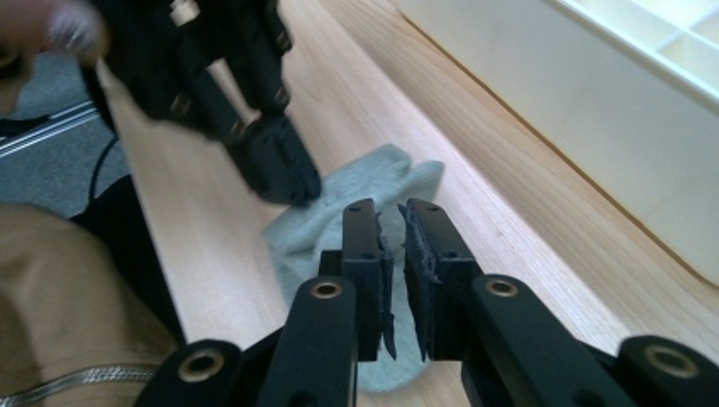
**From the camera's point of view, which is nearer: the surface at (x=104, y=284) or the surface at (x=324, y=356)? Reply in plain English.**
The surface at (x=324, y=356) is closest.

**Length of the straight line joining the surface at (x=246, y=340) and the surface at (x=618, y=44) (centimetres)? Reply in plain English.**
roughly 20.2 cm

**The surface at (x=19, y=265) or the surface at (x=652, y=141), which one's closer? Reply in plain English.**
Closer: the surface at (x=652, y=141)

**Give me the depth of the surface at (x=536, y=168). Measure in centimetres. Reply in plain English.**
20.5 cm or so.

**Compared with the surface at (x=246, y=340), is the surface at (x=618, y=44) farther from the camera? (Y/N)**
N

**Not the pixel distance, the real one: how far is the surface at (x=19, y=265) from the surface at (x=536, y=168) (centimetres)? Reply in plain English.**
Estimated: 28.7 cm.

